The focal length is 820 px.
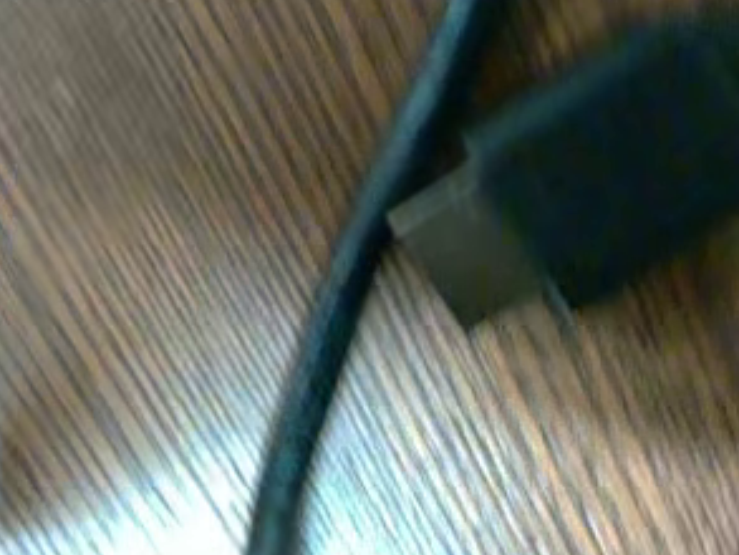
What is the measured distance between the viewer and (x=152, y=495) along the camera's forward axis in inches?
3.88

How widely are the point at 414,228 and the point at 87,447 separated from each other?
0.159 ft

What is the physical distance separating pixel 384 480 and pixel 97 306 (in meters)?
0.039

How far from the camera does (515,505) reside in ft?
0.319

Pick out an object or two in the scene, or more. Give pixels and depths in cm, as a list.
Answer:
- black plug (619,157): 7.9 cm

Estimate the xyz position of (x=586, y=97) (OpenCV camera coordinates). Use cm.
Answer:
(2.0, -1.7, 7.7)

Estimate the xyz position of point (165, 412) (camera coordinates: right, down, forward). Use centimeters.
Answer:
(-2.4, 1.6, 9.5)

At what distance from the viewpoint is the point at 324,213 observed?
0.089 meters

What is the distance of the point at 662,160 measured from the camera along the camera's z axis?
0.079 metres

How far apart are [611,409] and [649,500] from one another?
0.041 ft

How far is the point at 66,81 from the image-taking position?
0.086m

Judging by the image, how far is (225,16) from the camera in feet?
0.274

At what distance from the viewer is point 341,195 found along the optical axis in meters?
0.088

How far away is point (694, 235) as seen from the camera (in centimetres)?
8.1

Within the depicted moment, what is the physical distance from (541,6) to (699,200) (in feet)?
0.080
